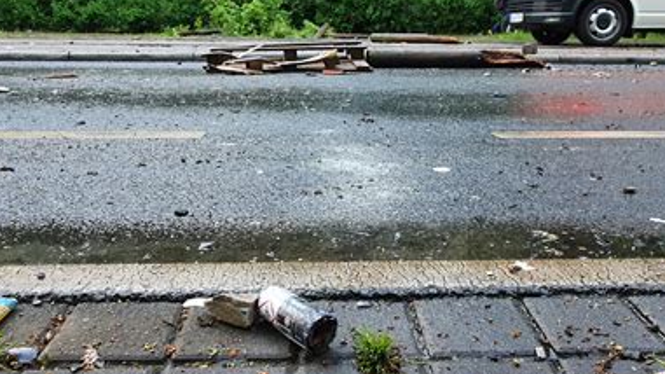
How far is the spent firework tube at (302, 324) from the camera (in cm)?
218.8
